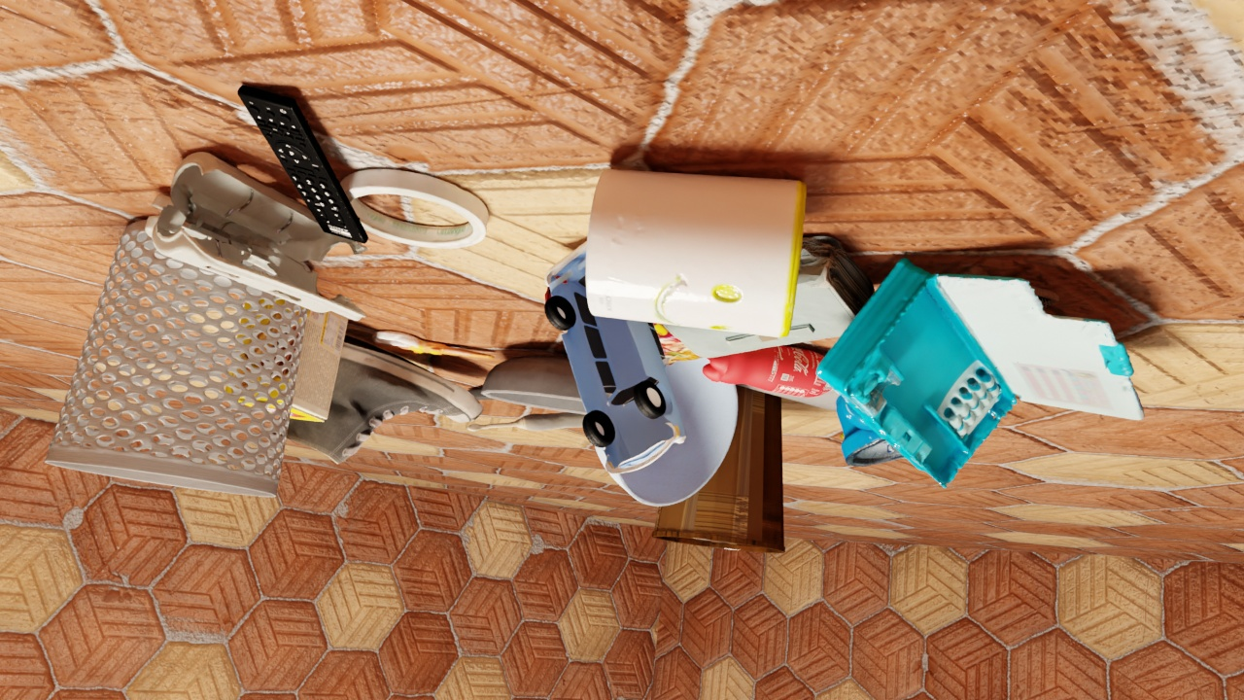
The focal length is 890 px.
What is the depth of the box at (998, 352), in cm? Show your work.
Opposite edges: (901, 259), (1106, 414)
True span across the line of sight ≈ 17.5 cm
Span in the image = √((1106 − 901)² + (414 − 259)²) = 257 px
Distance from the camera = focal length × true span ÷ span in the image = 890 × 17.5 ÷ 257 = 60.6 cm
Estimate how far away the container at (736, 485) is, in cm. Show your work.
Opposite edges: (739, 388), (739, 548)
True span across the line of sight ≈ 16.4 cm
Span in the image = 548 − 388 = 160 px
Distance from the camera = focal length × true span ÷ span in the image = 890 × 16.4 ÷ 160 = 91.2 cm
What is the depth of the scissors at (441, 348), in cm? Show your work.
Opposite edges: (375, 333), (492, 357)
True span across the line of sight ≈ 12.3 cm
Span in the image = √((492 − 375)² + (357 − 333)²) = 119 px
Distance from the camera = focal length × true span ÷ span in the image = 890 × 12.3 ÷ 119 = 92.0 cm
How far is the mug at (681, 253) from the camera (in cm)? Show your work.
Opposite edges: (586, 250), (801, 250)
True span across the line of sight ≈ 11.5 cm
Span in the image = 801 − 586 = 215 px
Distance from the camera = focal length × true span ÷ span in the image = 890 × 11.5 ÷ 215 = 47.6 cm
